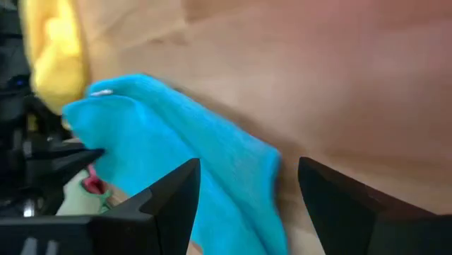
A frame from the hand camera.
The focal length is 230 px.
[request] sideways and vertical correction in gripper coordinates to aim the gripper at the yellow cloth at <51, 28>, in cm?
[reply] left 25.5, up 7.4
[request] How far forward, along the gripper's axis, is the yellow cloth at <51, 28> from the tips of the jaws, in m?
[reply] 0.241
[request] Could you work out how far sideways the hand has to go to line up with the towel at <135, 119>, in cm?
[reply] left 10.6
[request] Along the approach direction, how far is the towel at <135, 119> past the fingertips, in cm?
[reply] 12.4
